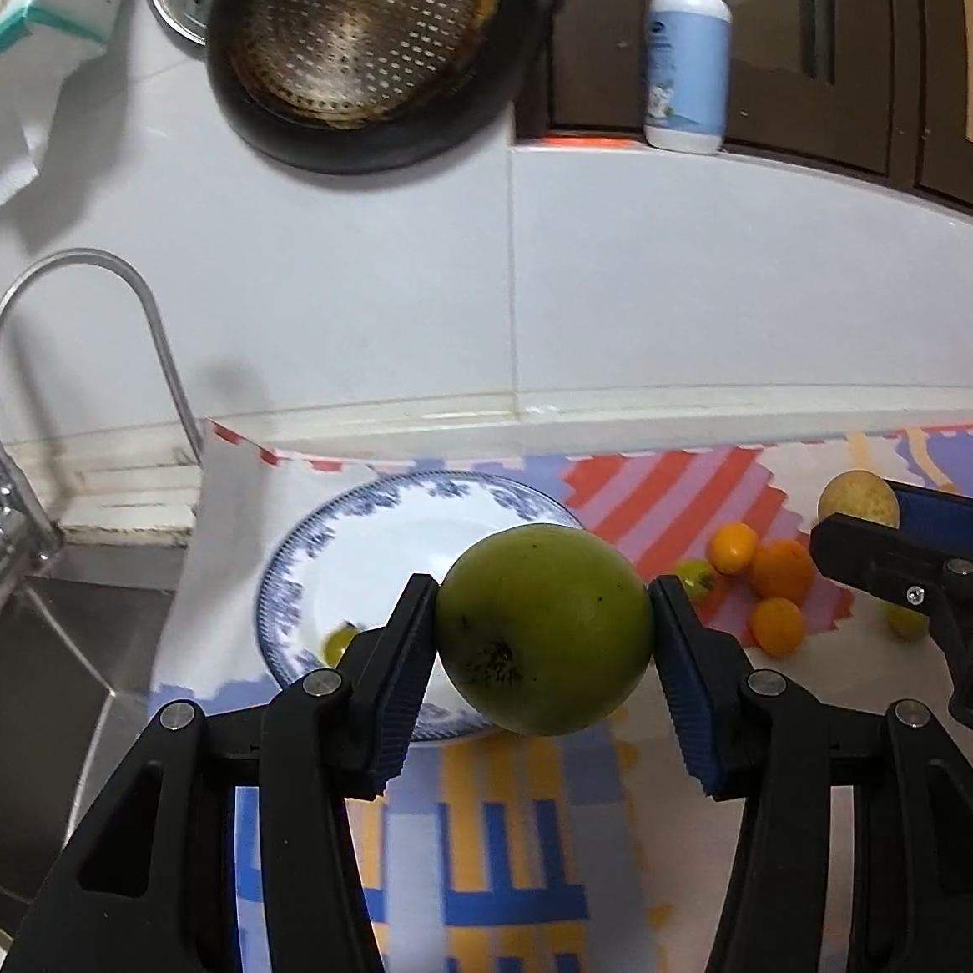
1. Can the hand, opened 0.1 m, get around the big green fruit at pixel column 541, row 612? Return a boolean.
True
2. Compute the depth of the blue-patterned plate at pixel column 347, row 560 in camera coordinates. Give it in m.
0.329 m
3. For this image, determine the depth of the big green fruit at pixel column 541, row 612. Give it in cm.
9.8 cm
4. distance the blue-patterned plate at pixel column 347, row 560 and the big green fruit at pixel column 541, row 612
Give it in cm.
27.0 cm
